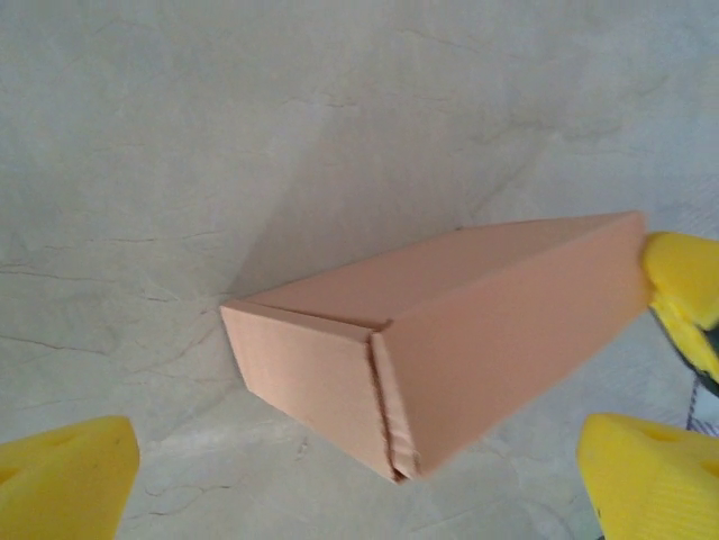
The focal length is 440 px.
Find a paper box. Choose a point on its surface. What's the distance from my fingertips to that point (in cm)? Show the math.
Where the fingertips would meet: at (356, 438), depth ~ 9.3 cm
Paper box: at (402, 351), depth ~ 10.6 cm
Forward = object depth - fingertip depth = 10.6 - 9.3 = 1.3 cm
Right of the fingertips ~ 1.1 cm
Down from the fingertips ~ -1.6 cm
Total distance = sqrt(forward**2 + right**2 + down**2) = sqrt(1.3**2 + 1.1**2 + (-1.6)**2) = 2.3 cm
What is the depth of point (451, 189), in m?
0.258
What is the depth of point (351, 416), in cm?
11.8
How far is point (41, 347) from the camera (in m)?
0.150
